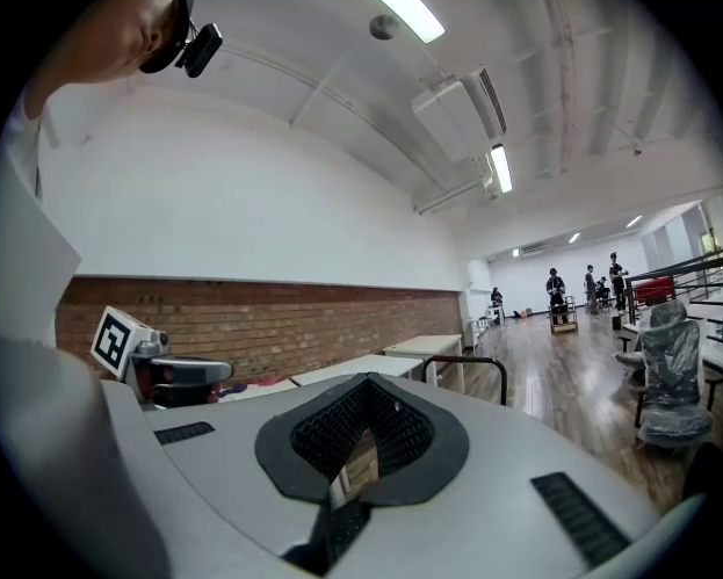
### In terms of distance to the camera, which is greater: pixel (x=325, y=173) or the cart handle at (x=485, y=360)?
pixel (x=325, y=173)

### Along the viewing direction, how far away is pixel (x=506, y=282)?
4.95 metres

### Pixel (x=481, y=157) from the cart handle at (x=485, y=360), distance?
2.33 metres

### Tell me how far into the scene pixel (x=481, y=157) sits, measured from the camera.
1.59 metres

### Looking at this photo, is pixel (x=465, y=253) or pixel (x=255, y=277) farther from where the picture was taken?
pixel (x=465, y=253)

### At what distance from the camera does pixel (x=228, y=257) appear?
0.91 metres

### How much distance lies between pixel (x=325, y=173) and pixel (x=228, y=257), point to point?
1.25 metres

